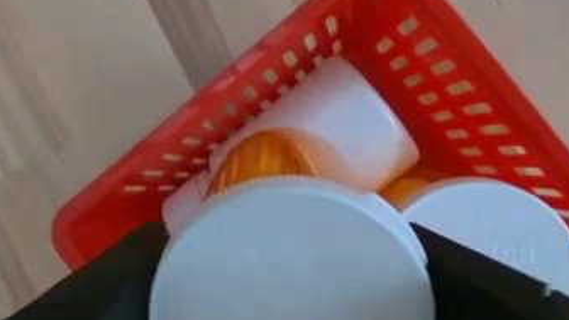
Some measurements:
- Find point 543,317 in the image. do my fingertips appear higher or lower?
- higher
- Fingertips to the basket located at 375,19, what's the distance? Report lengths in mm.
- 71mm
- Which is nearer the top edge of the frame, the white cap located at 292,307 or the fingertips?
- the fingertips
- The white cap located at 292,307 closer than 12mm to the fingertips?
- no
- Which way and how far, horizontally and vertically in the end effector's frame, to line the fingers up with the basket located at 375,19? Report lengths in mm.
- 27mm right; 36mm up
